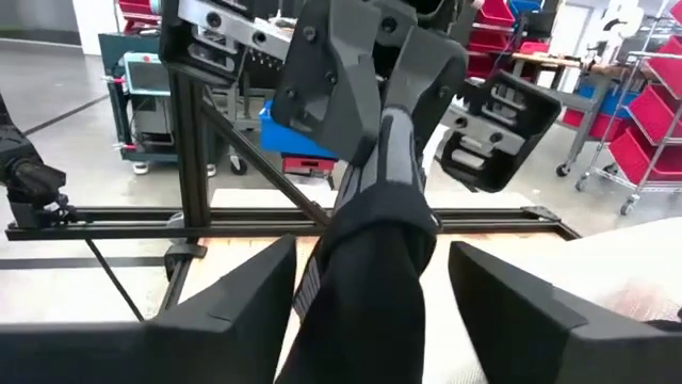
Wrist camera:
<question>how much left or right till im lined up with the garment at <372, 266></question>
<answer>left: 0.3 cm</answer>
